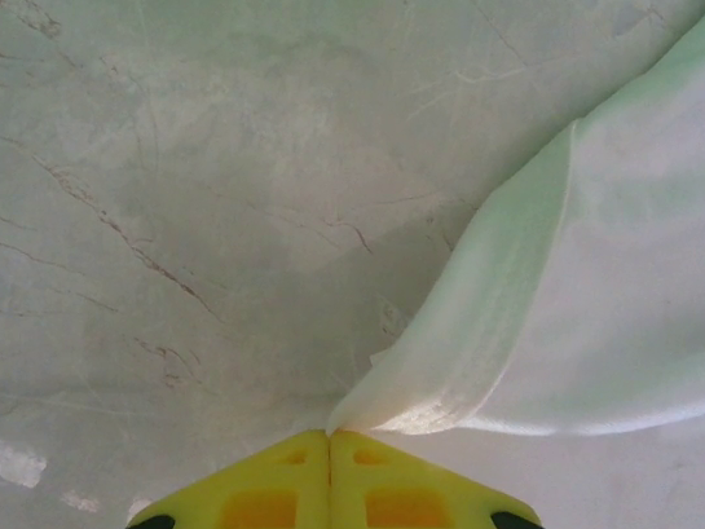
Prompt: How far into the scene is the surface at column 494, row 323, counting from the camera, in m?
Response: 0.119

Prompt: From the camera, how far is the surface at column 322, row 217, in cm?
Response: 11.7

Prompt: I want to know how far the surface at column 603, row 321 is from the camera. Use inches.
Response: 5.4

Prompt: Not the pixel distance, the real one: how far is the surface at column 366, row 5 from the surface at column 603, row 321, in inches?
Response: 3.9

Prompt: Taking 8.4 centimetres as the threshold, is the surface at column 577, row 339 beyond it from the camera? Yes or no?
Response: yes

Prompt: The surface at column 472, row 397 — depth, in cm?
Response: 11.7

